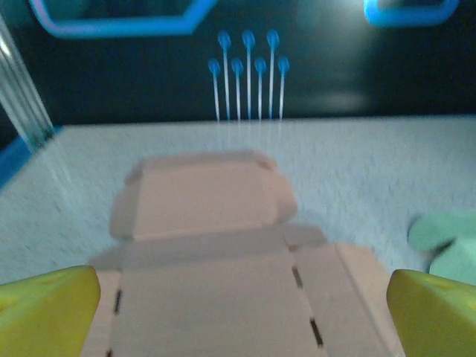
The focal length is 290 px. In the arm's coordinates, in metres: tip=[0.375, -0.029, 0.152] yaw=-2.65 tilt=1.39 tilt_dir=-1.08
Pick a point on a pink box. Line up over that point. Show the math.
Pink box: pixel (209, 246)
Going straight down, the gripper lands: below the picture
Gap right in the picture ≈ -0.032 m
Gap up in the picture ≈ 0.121 m
Picture right, in the arm's axes = (cos(yaw), sin(yaw)) = (cos(-2.65), sin(-2.65)) = (-0.882, -0.472)
Picture up, in the arm's axes = (-sin(yaw), cos(yaw)) = (0.472, -0.882)
Move = gap right × picture right + gap up × picture up = -0.032 × (-0.882, -0.472) + 0.121 × (0.472, -0.882) = (0.085, -0.092) m
Goal = tip + move = (0.375, -0.029) + (0.085, -0.092) = (0.460, -0.121) m
Distance to move = √(0.085² + (-0.092)²) = 0.125 m
Lined up before the move (within 0.02 m)? 0.125 ≥ 0.02, so no
